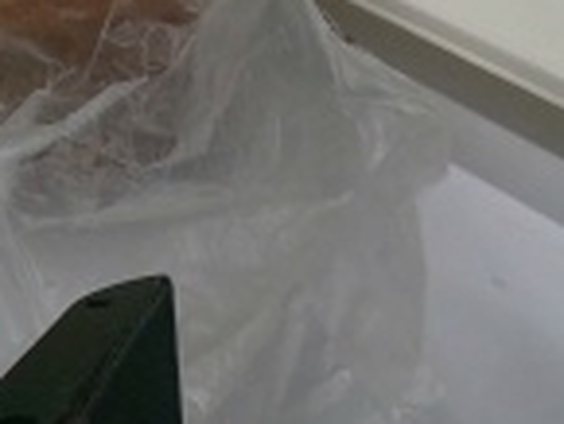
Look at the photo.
Input: Estimate the distance between the camera and the point at column 472, row 309. A rough figure will do.
Output: The point at column 472, row 309 appears at a camera distance of 18 centimeters.
Input: Along the viewing direction, how far away is the point at column 262, row 367? A rough figure will do.
Output: The camera depth at the point at column 262, row 367 is 17 centimeters.
Input: The point at column 223, row 394 is how far from the point at column 472, row 68? A rough figure will do.
Output: Straight-line distance, the point at column 472, row 68 to the point at column 223, row 394: 11 centimeters.
